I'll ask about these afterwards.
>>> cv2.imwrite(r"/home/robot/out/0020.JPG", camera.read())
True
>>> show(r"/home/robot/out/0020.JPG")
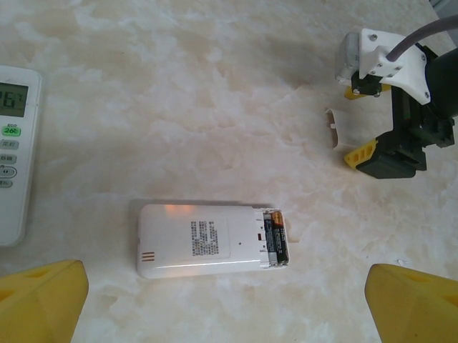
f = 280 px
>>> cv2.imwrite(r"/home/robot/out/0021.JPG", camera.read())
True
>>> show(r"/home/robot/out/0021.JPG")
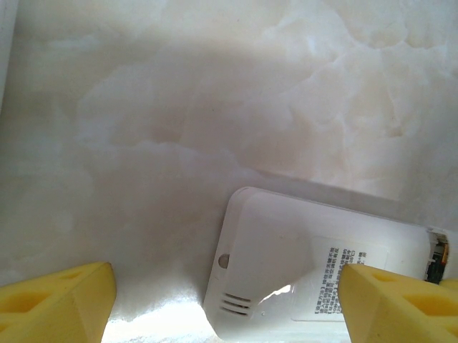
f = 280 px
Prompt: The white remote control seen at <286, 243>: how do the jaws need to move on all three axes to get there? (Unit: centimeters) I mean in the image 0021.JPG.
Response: Right 2.1 cm, up 0.7 cm, forward 0.8 cm

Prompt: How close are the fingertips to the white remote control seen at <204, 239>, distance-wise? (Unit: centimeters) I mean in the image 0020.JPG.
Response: Roughly 12.2 cm

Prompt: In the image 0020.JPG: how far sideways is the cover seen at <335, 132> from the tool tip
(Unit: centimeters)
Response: Right 13.4 cm

